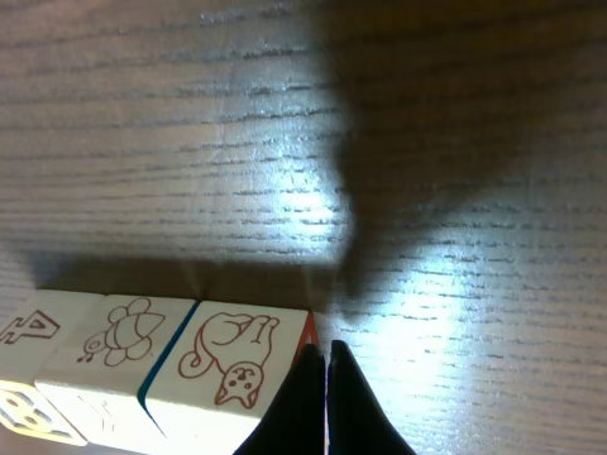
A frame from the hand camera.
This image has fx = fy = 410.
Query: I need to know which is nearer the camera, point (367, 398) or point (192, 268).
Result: point (367, 398)
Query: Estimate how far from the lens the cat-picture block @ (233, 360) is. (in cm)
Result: 9.4
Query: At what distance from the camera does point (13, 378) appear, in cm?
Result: 10.1
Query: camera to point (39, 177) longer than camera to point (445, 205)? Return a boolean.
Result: True
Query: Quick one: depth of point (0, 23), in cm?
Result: 7.7
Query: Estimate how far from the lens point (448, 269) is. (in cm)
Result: 8.3
